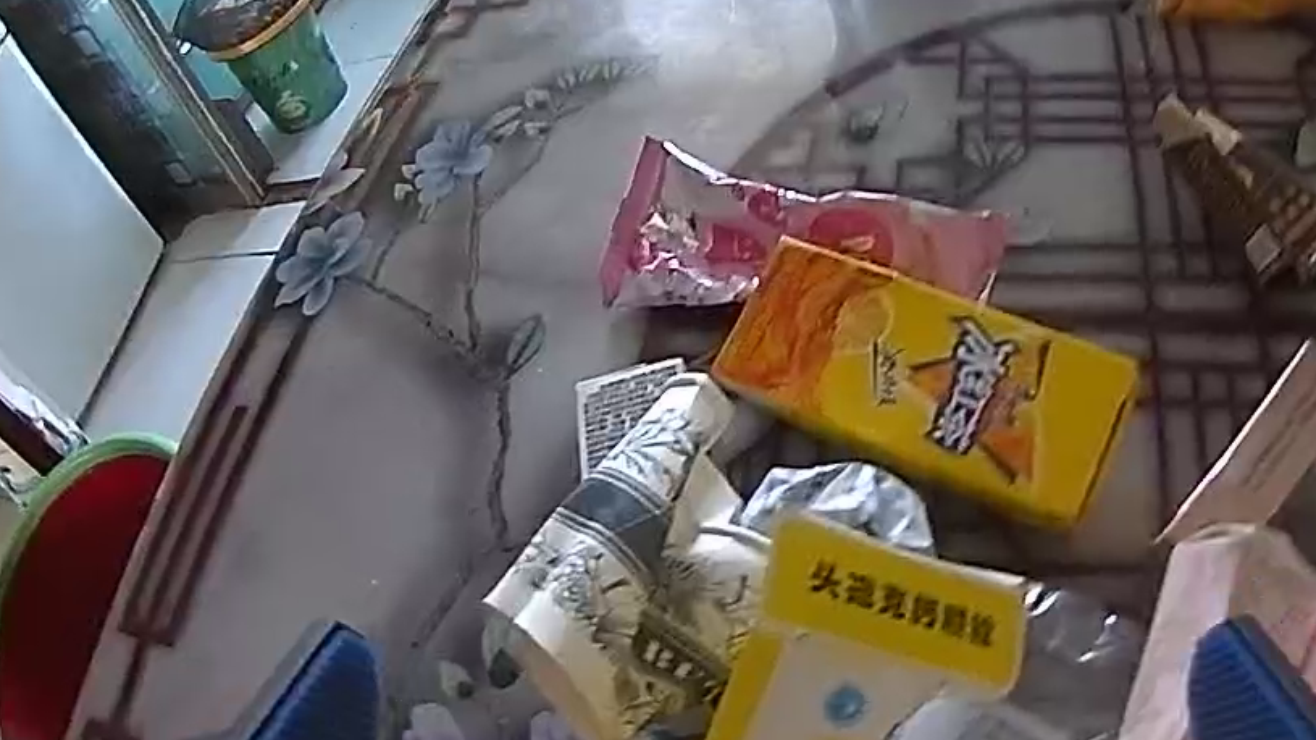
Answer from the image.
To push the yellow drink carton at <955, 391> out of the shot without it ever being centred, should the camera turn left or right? left
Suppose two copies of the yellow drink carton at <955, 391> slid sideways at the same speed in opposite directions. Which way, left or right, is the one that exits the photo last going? left
